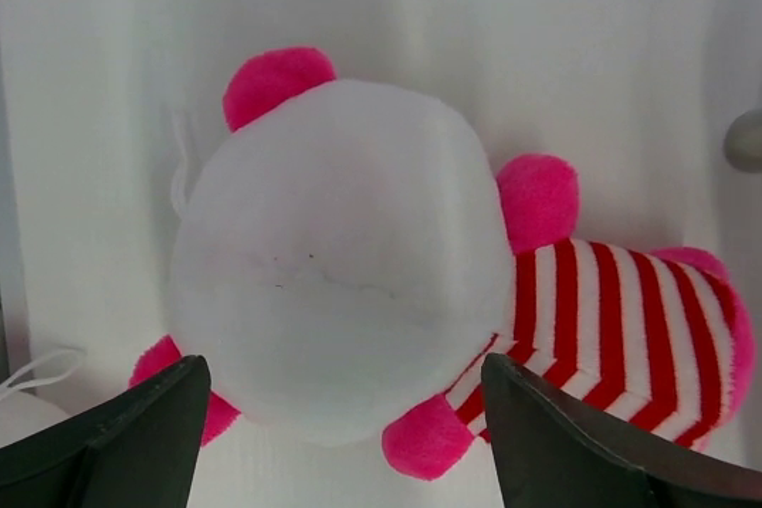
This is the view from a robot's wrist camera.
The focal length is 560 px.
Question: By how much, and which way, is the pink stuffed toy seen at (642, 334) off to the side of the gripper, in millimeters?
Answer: 93 mm right

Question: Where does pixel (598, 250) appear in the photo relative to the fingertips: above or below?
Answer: above

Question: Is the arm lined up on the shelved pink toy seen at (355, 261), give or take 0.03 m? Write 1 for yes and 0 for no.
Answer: 1

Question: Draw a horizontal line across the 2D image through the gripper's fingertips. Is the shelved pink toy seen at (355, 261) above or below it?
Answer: above

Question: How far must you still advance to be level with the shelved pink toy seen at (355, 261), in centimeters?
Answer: 2.8 cm

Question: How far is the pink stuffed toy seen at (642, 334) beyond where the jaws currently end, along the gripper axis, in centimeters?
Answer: 2.1 cm

